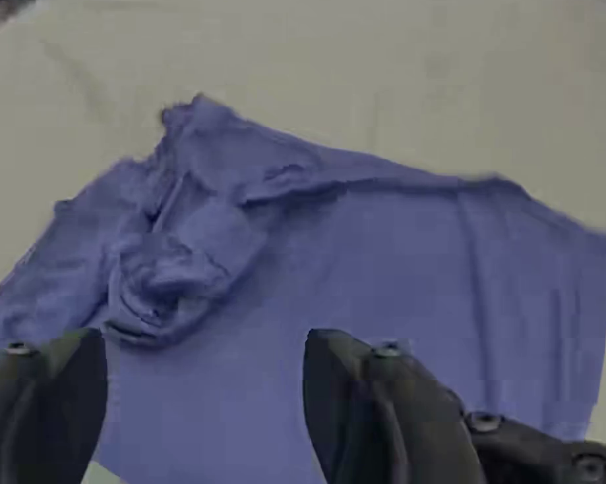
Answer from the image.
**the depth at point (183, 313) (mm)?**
308 millimeters

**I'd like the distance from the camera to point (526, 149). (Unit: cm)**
44.2 centimeters

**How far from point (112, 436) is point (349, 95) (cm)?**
47.2 centimeters

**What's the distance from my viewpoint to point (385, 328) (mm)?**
323 millimeters

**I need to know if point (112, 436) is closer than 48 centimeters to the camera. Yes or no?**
yes

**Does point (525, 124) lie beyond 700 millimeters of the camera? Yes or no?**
no

